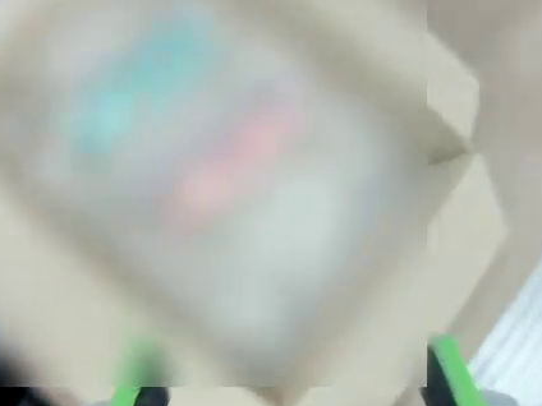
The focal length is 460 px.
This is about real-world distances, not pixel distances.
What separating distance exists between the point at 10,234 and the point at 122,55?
0.655ft

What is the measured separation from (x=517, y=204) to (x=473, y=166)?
0.15 m

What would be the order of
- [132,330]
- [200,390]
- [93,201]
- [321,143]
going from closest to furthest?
[200,390], [132,330], [93,201], [321,143]

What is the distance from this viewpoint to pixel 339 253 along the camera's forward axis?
422 mm

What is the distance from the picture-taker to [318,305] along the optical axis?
0.41 metres

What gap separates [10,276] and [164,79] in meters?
0.23

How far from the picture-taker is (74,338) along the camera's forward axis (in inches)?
14.63

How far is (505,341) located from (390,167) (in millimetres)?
348

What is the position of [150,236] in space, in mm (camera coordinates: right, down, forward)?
(-107, 30, 402)

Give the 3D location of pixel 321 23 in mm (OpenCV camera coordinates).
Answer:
(46, -166, 404)

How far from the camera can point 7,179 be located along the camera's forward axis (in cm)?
38.9

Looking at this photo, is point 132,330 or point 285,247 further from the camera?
point 285,247

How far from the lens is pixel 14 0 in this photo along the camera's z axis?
1.174 ft

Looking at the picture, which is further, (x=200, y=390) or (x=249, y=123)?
(x=249, y=123)

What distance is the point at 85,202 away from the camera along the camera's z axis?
39.8 cm

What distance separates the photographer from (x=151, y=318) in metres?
0.38

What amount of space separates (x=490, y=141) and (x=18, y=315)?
505 millimetres

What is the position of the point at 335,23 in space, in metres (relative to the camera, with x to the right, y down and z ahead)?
(0.059, -0.165, 0.402)

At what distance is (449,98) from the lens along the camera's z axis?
398 millimetres

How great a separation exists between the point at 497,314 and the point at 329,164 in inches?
9.37

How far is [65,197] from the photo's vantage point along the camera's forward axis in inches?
15.57

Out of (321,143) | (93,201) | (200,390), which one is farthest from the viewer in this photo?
(321,143)
